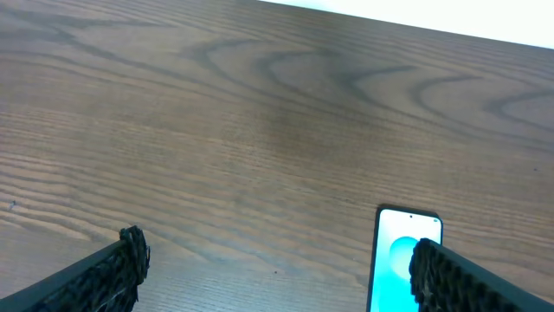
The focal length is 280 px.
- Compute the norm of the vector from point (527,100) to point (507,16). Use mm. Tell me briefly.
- Roughly 113 millimetres.
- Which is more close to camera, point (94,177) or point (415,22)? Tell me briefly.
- Closer: point (94,177)
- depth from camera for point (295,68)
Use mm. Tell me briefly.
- 374 millimetres, roughly.
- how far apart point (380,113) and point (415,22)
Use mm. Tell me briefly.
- Looks like 151 millimetres.
